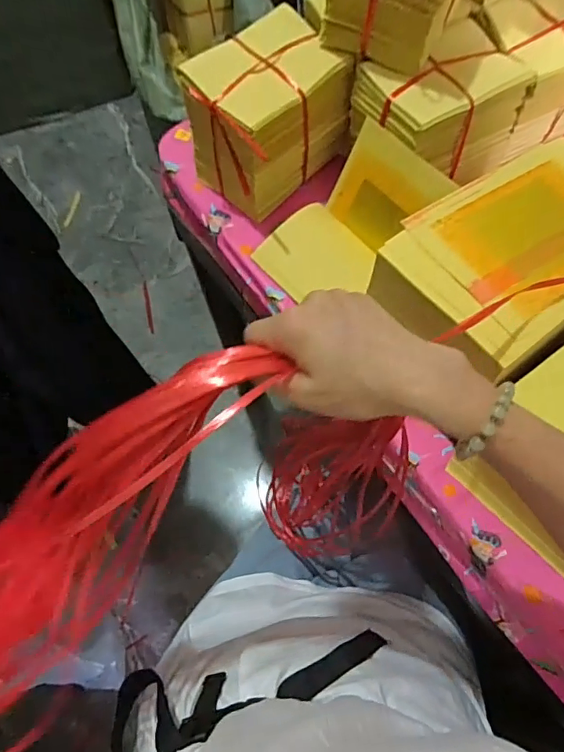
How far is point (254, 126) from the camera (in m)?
0.532
